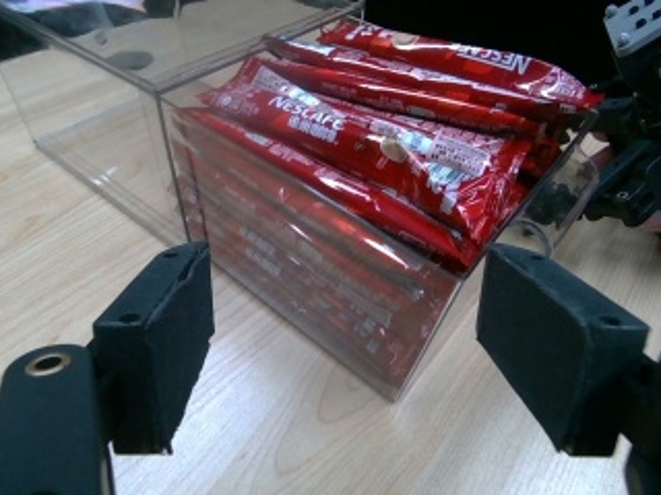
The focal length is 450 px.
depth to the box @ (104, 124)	23 centimeters
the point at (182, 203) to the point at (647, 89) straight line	25 centimeters
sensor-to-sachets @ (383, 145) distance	17 centimeters
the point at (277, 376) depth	22 centimeters
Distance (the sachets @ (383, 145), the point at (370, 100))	5 centimeters
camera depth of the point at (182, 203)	23 centimeters
